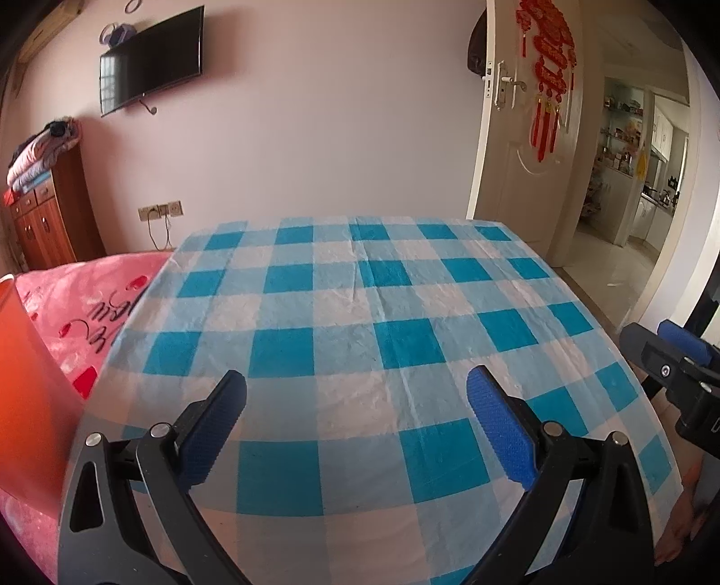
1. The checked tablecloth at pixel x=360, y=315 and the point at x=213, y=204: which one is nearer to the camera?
the checked tablecloth at pixel x=360, y=315
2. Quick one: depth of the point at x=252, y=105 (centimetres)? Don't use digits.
one hundred three centimetres
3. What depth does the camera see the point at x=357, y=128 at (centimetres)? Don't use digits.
one hundred sixteen centimetres
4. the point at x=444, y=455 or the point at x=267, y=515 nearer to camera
the point at x=267, y=515
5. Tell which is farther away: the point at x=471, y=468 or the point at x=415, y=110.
the point at x=415, y=110
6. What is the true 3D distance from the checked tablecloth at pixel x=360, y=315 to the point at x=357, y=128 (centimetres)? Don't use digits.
one hundred twenty centimetres
